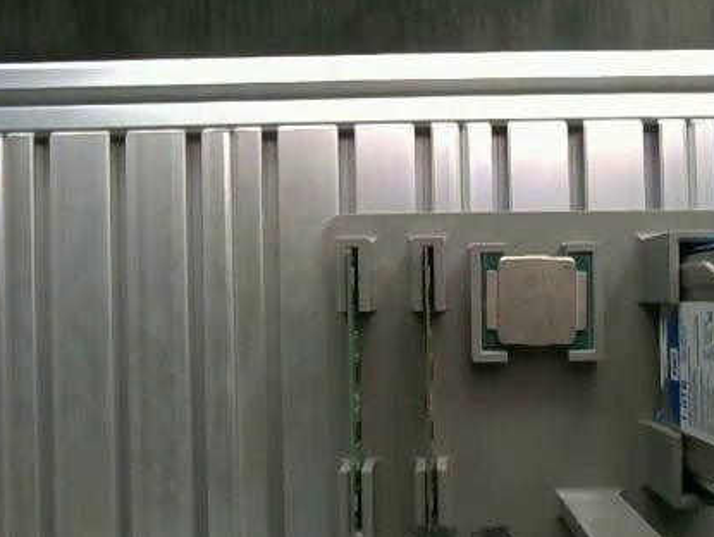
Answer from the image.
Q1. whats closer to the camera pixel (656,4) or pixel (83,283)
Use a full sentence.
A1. In this photo, of pixel (656,4) and pixel (83,283), the one closer to the camera is pixel (83,283).

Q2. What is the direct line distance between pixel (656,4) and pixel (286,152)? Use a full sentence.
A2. The distance of pixel (656,4) from pixel (286,152) is about 1.090 m.

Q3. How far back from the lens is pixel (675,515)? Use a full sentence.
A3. The distance from the camera to pixel (675,515) is 0.324 m.

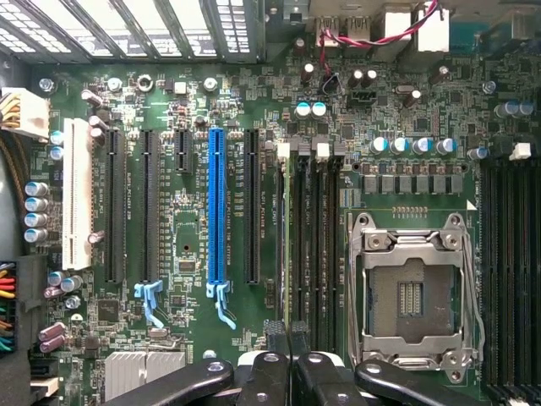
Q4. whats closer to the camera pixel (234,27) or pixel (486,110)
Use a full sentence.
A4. In this photo, of pixel (234,27) and pixel (486,110), the one closer to the camera is pixel (234,27).

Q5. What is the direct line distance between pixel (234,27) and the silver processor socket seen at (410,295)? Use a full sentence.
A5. The distance of pixel (234,27) from the silver processor socket seen at (410,295) is about 0.181 m.

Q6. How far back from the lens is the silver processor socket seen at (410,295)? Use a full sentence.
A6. The distance from the camera to the silver processor socket seen at (410,295) is 0.202 m.

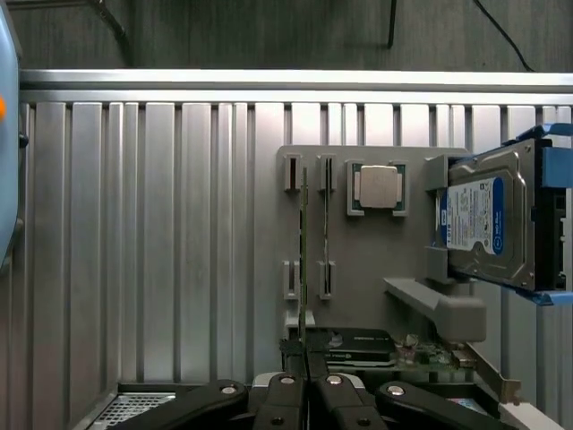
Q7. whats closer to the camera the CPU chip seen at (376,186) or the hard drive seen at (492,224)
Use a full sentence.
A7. In this photo, of the CPU chip seen at (376,186) and the hard drive seen at (492,224), the one closer to the camera is the hard drive.

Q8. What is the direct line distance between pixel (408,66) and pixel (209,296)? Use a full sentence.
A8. The distance of pixel (408,66) from pixel (209,296) is about 1.191 m.

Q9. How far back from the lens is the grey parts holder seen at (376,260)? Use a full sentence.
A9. The distance from the camera to the grey parts holder seen at (376,260) is 0.376 m.

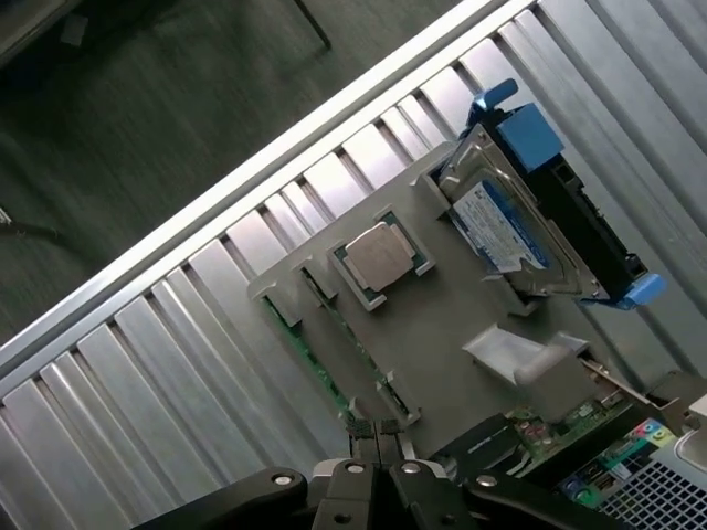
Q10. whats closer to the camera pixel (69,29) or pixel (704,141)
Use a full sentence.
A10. In this photo, of pixel (69,29) and pixel (704,141), the one closer to the camera is pixel (704,141).

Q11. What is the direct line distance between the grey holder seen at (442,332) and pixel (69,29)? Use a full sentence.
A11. The distance of the grey holder seen at (442,332) from pixel (69,29) is about 1.491 m.

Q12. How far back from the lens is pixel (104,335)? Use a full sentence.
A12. The distance from the camera to pixel (104,335) is 0.363 m.

